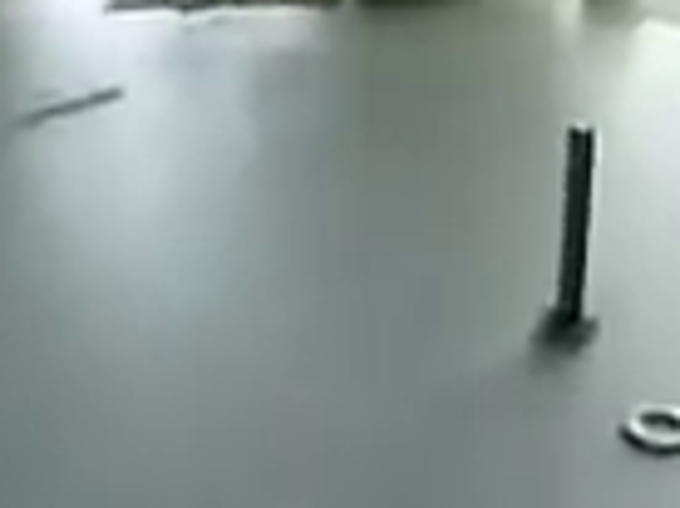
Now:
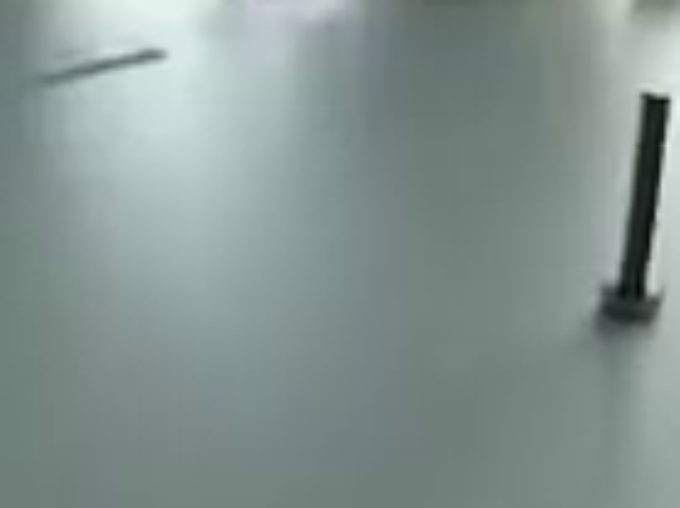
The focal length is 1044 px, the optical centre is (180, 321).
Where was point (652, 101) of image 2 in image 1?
[577, 135]
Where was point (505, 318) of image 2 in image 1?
[454, 345]
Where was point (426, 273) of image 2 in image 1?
[378, 304]
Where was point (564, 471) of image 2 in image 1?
[510, 492]
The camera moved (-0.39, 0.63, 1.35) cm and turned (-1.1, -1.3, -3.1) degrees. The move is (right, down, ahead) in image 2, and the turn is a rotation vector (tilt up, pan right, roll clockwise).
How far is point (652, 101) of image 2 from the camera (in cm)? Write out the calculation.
Same point in image 1: (577, 135)
Lens distortion: too large to triangulate
Depth by eye ≈ 23.5 cm
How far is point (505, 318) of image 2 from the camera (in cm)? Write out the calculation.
Same point in image 1: (454, 345)
Lens distortion: too large to triangulate
Depth by eye ≈ 26.4 cm
